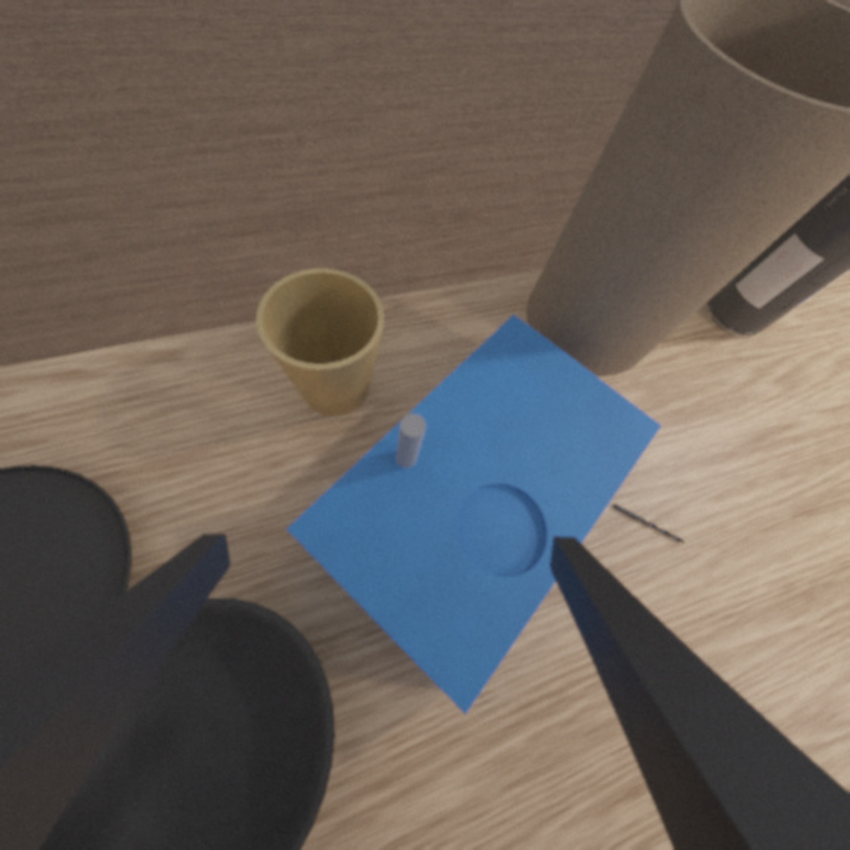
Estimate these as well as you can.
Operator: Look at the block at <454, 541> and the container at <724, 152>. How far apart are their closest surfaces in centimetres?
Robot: 3.0
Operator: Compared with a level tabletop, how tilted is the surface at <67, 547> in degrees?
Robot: 0
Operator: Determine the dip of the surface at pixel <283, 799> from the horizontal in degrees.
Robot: 41
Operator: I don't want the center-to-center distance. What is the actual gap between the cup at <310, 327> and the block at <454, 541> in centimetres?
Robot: 3.4
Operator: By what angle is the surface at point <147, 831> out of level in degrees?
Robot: 35
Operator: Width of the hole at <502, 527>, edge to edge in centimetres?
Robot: 4.8
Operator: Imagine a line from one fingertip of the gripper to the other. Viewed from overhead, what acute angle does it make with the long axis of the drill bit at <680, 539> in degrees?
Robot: 28
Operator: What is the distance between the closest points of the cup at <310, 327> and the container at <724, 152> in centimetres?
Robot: 12.9
